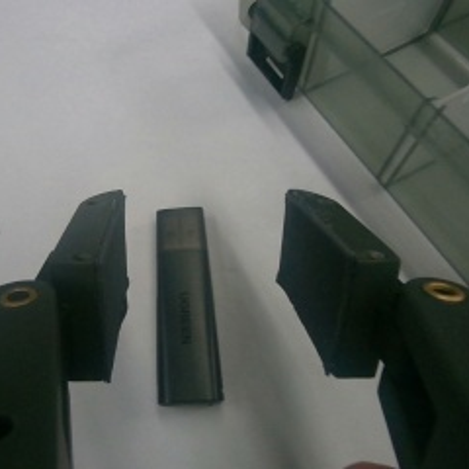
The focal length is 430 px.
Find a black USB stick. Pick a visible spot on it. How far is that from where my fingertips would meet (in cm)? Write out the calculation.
Where the fingertips would meet: at (208, 259), depth: about 11.2 cm
Black USB stick: at (188, 346), depth: about 12.1 cm
Forward = object depth - fingertip depth = 12.1 - 11.2 = 0.9 cm
Right of the fingertips: about -0.5 cm
Down from the fingertips: about 2.6 cm
Distance = sqrt(forward^2 + right^2 + down^2) = sqrt(0.9^2 + (-0.5)^2 + 2.6^2) = 2.8 cm
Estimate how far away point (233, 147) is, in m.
0.158
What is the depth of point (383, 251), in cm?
7.6
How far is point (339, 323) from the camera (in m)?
0.079
